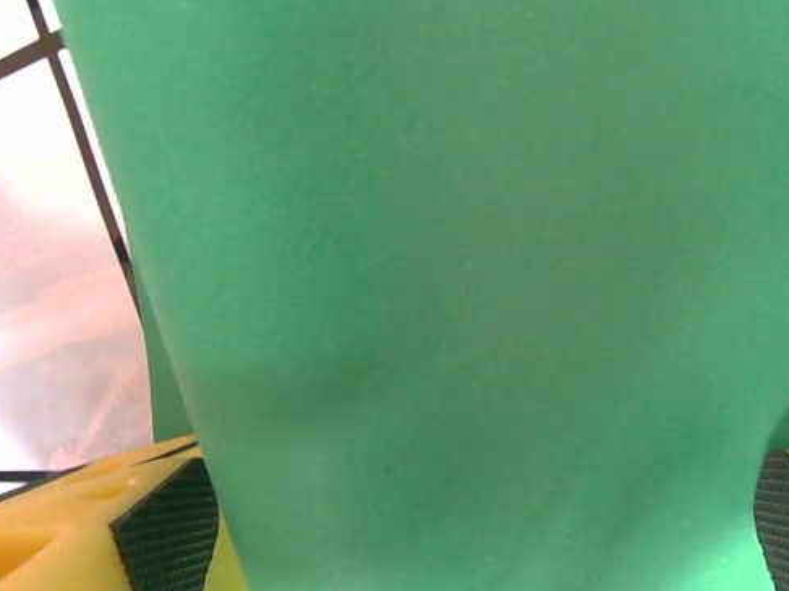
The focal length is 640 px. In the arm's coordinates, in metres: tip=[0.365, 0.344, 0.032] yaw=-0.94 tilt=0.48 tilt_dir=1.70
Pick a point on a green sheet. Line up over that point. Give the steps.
Green sheet: at (504, 180)
Spot straight below the gripper: (485, 487)
Error right in the picture ≈ 0.006 m
Error up in the picture ≈ 0.046 m
Picture right, in the arm's axes = (cos(yaw), sin(yaw)) = (cos(-0.94), sin(-0.94)) = (0.590, -0.808)
Picture up, in the arm's axes = (-sin(yaw), cos(yaw)) = (0.808, 0.590)
Move = error right × picture right + error up × picture up = 0.006 × (0.590, -0.808) + 0.046 × (0.808, 0.590) = (0.041, 0.022) m
Target = tip + move = (0.365, 0.344) + (0.041, 0.022) = (0.406, 0.366) m
Length of the move = √(0.041² + 0.022²) = 0.047 m
Lined up already (within 0.02 m)? 0.047 ≥ 0.02, so no
